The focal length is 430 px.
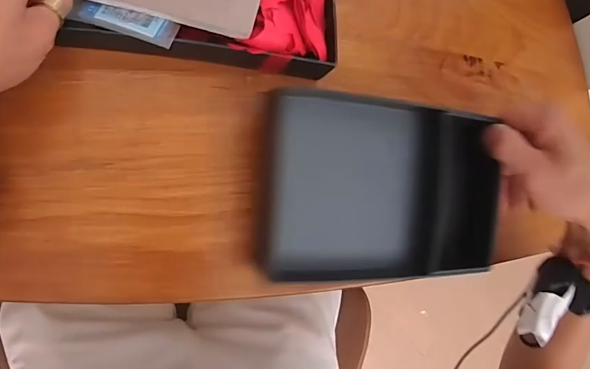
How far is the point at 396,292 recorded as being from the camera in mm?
1141

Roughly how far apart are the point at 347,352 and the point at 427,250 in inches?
14.45

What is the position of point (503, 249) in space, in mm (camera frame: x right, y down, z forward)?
(185, 55, 338)

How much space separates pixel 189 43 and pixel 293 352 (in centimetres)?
36.3

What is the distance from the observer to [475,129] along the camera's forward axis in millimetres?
327

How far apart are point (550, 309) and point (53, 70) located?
0.437 m

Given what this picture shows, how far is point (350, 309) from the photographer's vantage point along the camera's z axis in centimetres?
61.5

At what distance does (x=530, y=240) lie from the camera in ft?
1.131

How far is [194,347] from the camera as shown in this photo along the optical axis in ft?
1.433

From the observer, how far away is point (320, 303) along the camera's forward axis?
1.725ft

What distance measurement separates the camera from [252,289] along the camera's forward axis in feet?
0.961

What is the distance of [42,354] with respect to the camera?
0.390 m

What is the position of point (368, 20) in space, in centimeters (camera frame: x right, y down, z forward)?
(7.1, -14.2, 35.9)

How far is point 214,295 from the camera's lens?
282mm

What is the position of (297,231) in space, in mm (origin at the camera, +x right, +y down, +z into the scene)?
(2, 32, 295)
